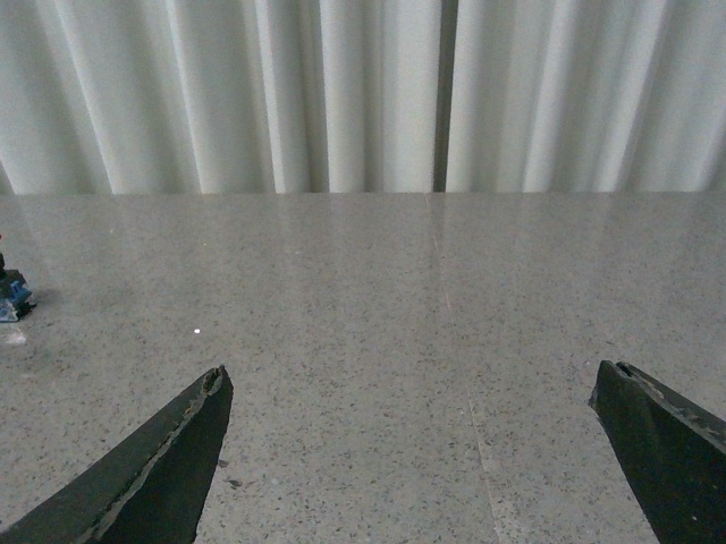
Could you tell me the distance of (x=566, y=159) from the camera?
69.1cm

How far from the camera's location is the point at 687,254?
1.656ft

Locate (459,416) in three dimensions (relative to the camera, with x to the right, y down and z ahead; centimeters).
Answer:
(6.5, 9.4, 30.4)

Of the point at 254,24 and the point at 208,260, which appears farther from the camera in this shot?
the point at 254,24

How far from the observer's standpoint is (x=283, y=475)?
0.872 feet

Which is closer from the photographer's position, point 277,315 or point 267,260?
point 277,315

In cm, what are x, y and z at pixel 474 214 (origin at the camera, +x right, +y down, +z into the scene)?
(15.0, -8.5, 60.8)

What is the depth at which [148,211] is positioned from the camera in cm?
63.0

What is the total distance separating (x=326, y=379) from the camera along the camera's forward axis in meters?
0.337

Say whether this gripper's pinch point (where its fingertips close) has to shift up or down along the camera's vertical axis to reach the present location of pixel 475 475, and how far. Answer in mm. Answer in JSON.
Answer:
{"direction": "down", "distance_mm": 94}

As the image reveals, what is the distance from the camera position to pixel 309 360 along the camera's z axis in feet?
1.165

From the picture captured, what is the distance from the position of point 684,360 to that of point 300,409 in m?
0.299

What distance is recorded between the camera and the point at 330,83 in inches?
24.78

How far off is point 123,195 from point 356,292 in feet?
1.519

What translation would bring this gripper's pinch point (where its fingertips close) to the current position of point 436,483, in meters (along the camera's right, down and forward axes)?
(0.034, 0.097, 0.160)

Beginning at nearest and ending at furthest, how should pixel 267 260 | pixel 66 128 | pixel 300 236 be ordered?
pixel 267 260
pixel 300 236
pixel 66 128

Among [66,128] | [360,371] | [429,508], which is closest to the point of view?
[429,508]

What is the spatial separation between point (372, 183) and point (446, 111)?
15.5 cm

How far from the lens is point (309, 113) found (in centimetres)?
67.0

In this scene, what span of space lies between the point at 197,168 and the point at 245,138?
0.280 ft

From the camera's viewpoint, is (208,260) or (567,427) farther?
(208,260)

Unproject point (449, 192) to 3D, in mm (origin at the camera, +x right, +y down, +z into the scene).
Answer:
(136, -134, 711)

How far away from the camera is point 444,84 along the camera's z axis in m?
0.646

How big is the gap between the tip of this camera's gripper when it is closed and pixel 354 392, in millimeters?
232

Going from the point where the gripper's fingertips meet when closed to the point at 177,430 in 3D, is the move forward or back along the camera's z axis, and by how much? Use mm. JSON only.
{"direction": "back", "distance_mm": 24}

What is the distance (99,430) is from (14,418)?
63 mm

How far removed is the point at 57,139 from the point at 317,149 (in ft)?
1.287
